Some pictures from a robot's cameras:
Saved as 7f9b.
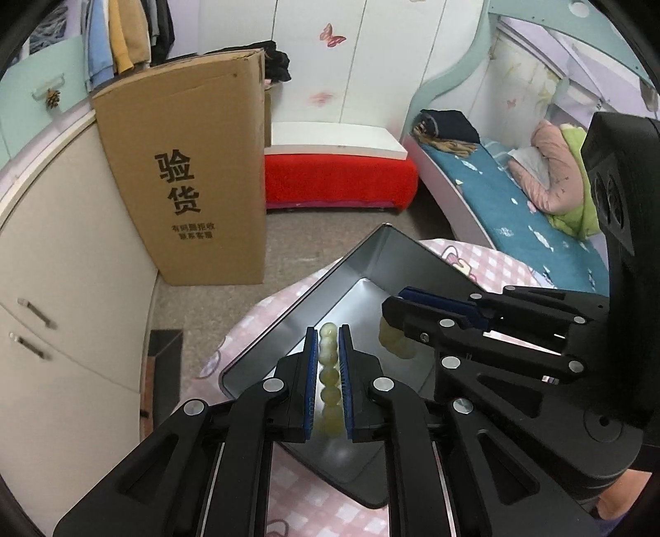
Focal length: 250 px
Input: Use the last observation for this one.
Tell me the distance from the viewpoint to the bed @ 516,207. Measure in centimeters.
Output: 92.9 cm
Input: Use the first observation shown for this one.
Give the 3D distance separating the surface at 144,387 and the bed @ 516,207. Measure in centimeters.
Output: 174.2 cm
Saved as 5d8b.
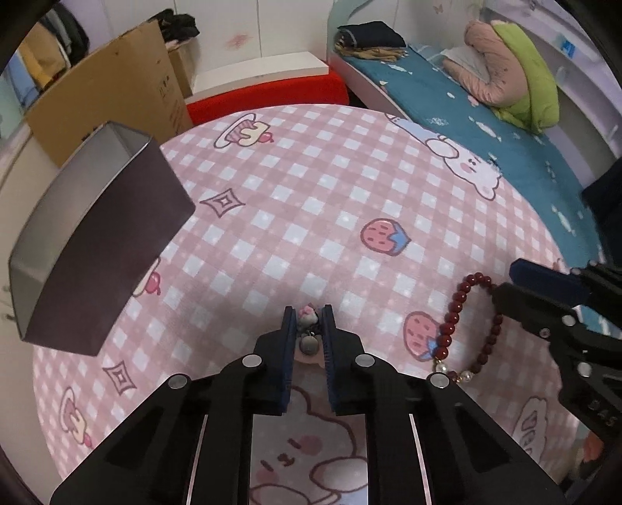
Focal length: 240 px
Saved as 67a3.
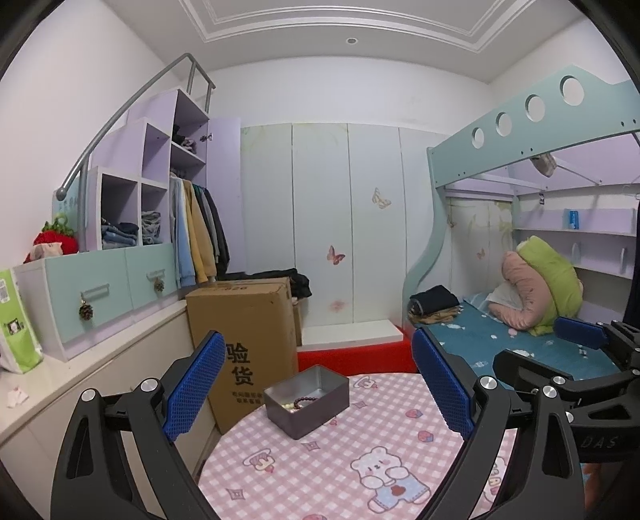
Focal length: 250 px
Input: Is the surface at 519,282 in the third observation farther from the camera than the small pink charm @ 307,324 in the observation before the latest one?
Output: yep
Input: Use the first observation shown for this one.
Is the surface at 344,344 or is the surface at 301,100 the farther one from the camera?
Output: the surface at 301,100
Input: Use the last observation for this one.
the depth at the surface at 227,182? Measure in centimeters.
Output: 153.8 cm
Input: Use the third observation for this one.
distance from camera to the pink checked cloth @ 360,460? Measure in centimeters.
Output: 29.3 cm
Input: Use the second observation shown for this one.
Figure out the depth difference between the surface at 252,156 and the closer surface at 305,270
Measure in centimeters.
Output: 3.7 cm
